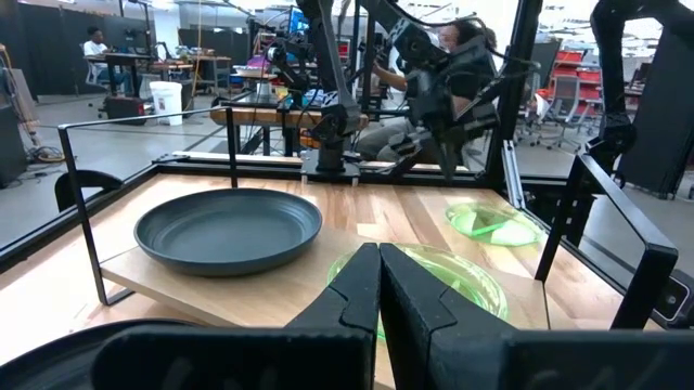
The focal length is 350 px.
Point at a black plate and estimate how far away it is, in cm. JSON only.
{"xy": [230, 232], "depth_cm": 42.5}
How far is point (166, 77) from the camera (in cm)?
461.4
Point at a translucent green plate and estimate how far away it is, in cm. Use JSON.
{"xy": [495, 226], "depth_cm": 61.8}
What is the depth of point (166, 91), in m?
4.441
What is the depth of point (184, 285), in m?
0.328
